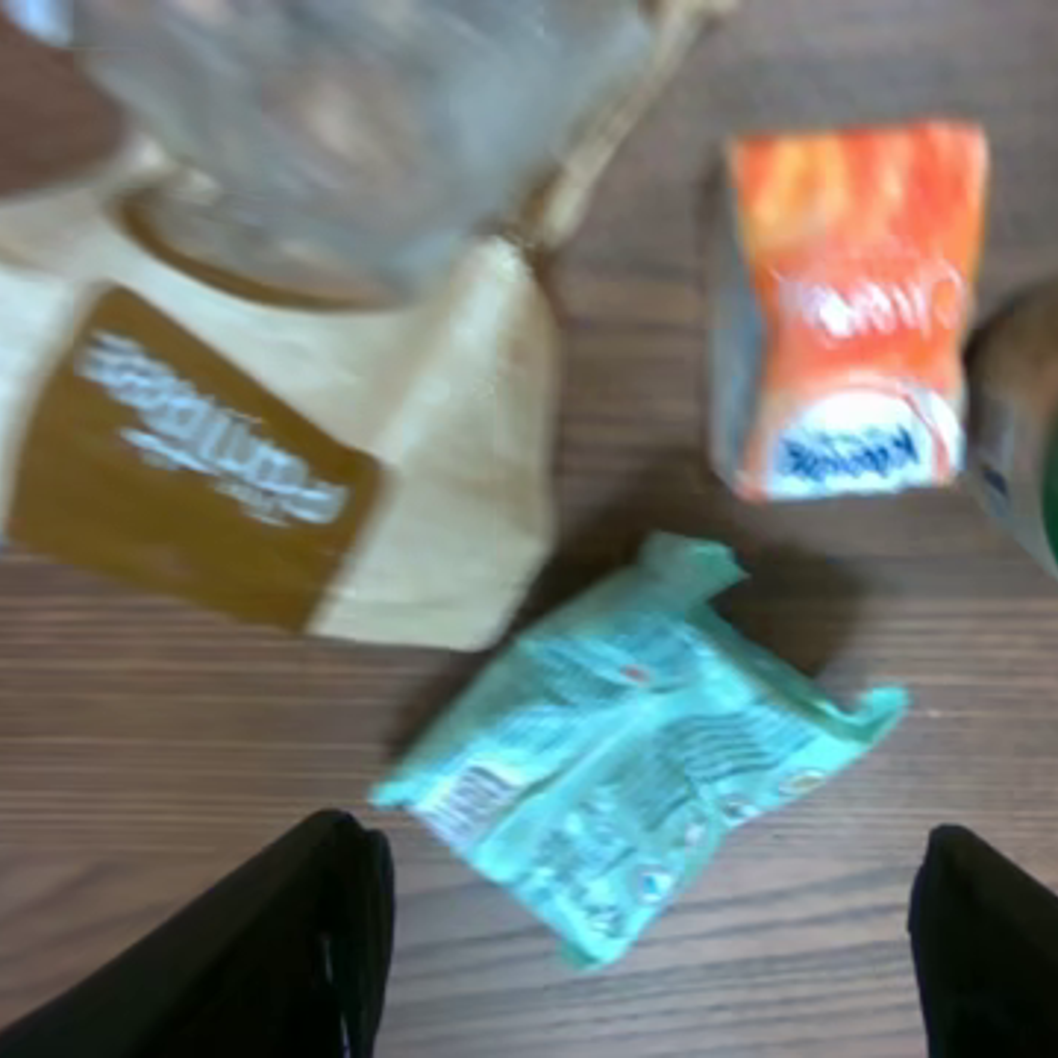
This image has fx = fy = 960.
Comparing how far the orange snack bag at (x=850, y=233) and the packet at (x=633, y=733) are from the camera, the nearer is the orange snack bag.
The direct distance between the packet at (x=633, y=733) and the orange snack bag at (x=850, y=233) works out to 12.4 cm.
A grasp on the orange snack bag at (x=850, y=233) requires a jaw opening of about 5.3 cm.
